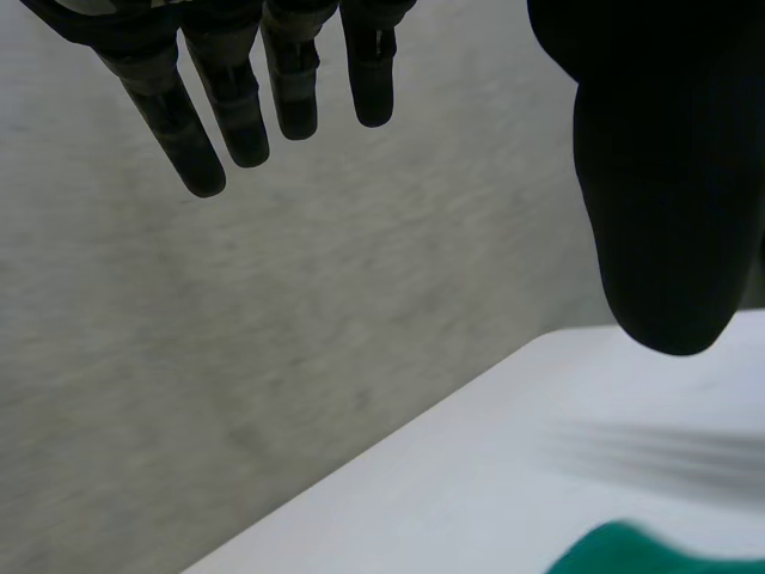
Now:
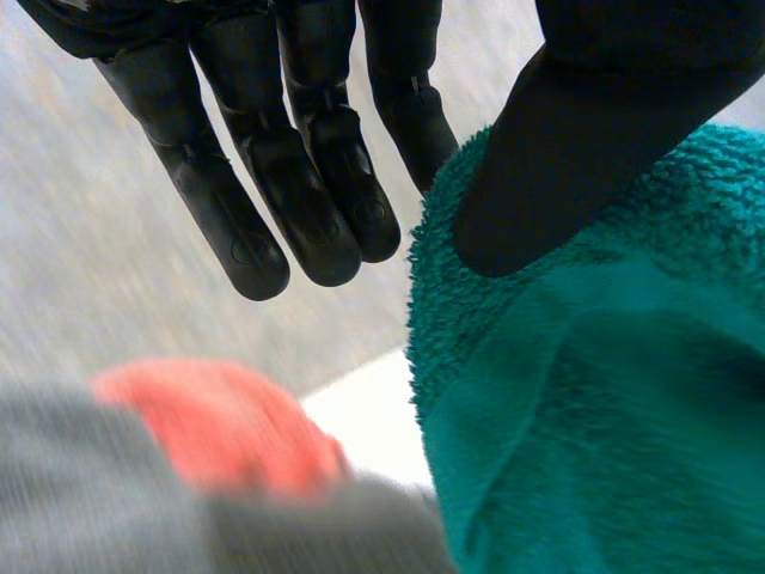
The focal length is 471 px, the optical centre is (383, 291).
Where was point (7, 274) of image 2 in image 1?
out of view
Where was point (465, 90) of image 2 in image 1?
[280, 281]
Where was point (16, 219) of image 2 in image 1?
out of view
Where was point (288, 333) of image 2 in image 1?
[63, 557]
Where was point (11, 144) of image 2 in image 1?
out of view
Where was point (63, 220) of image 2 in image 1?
out of view
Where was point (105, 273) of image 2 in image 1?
out of view
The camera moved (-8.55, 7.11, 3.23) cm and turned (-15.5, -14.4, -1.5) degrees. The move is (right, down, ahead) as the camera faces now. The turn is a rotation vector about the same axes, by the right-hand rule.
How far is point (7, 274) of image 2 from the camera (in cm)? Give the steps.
In image 1: out of view, so can't triangulate
Depth ≈ 49.3 cm
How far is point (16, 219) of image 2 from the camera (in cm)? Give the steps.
In image 1: out of view, so can't triangulate
Depth ≈ 48.9 cm
